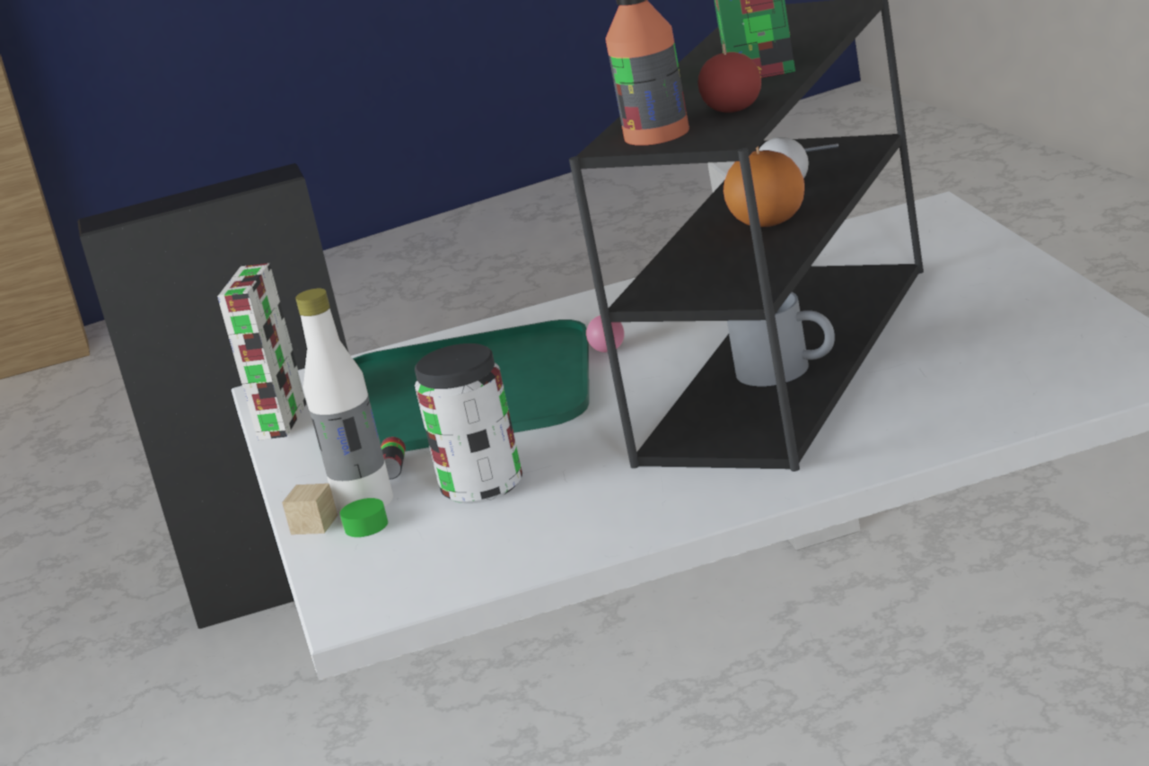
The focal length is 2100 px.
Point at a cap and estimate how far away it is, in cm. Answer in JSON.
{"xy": [363, 517], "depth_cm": 205.8}
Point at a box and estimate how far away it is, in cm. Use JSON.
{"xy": [262, 351], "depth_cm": 228.6}
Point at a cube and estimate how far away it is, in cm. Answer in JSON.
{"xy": [310, 509], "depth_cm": 208.2}
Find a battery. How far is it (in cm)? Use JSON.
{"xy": [393, 456], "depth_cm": 217.0}
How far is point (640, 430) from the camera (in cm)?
217.0
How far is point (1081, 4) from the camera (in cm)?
505.5
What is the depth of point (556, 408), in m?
2.25
